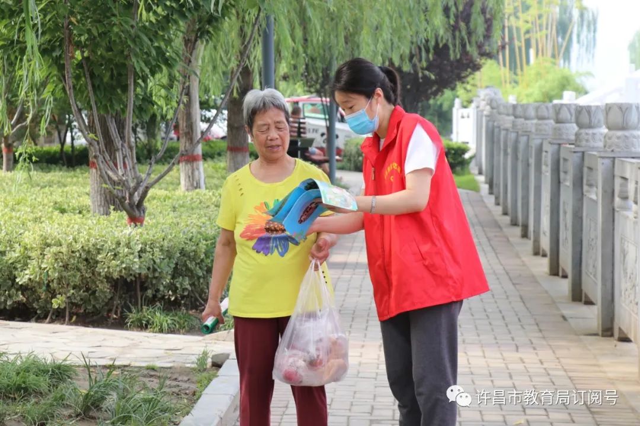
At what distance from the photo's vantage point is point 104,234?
41.0ft

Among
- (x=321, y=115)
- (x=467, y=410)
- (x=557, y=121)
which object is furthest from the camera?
(x=321, y=115)

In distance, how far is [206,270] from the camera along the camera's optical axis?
1326 centimetres

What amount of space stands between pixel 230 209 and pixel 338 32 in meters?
14.5

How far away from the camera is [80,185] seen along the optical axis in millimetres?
24224

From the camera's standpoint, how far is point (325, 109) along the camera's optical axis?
115ft

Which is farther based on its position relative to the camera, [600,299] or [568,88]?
[568,88]

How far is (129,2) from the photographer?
452 inches

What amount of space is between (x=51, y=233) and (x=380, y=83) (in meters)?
6.87

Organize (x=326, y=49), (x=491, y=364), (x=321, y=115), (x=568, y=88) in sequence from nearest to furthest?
(x=491, y=364)
(x=326, y=49)
(x=321, y=115)
(x=568, y=88)

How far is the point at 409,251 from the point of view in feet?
19.6

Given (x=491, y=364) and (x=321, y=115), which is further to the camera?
(x=321, y=115)

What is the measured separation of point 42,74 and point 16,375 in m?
3.79

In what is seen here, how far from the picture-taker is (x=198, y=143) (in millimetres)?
13285

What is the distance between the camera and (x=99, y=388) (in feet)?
26.7

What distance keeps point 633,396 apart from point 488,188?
26327 mm

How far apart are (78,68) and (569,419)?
5014 millimetres

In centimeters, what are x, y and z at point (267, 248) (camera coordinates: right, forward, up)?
(-22, 659, -15)

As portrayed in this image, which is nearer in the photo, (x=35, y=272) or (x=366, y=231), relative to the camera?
(x=366, y=231)

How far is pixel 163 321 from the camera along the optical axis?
40.5 ft

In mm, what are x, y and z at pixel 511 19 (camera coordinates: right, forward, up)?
(9648, 78535, 9768)

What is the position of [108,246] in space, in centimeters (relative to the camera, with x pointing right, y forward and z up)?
(-166, 1221, -26)

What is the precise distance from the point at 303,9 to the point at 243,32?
0.85m
